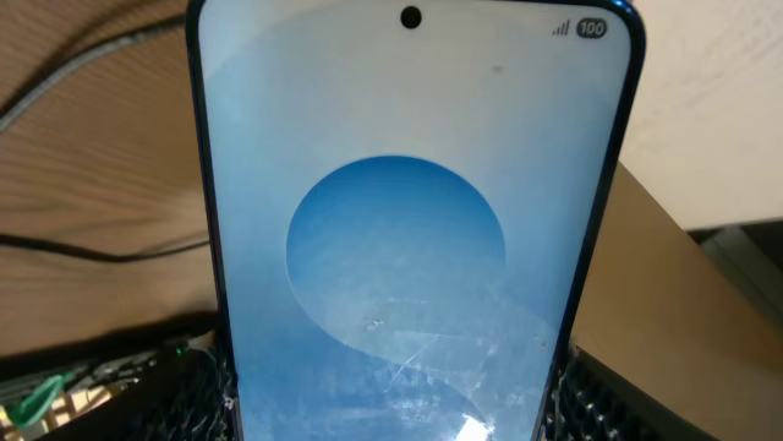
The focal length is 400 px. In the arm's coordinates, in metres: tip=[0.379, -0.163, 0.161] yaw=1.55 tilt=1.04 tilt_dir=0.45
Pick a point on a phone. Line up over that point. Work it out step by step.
Phone: at (411, 120)
Where the gripper would land: (390, 361)
Offset right in the image ≈ 0.029 m
Offset up in the image ≈ 0.036 m
Image right, in the arm's axes = (cos(yaw), sin(yaw)) = (cos(1.55), sin(1.55)) = (0.021, 1.000)
Image up, in the arm's axes = (-sin(yaw), cos(yaw)) = (-1.000, 0.021)
Move = offset right · image right + offset up · image up = 0.029 · (0.021, 1.000) + 0.036 · (-1.000, 0.021) = (-0.035, 0.030) m
Target = tip + move = (0.379, -0.163) + (-0.035, 0.030) = (0.344, -0.133) m
Length of the move = √((-0.035)² + 0.030²) = 0.046 m
Lined up before the move (within 0.02 m)? 0.046 ≥ 0.02, so no
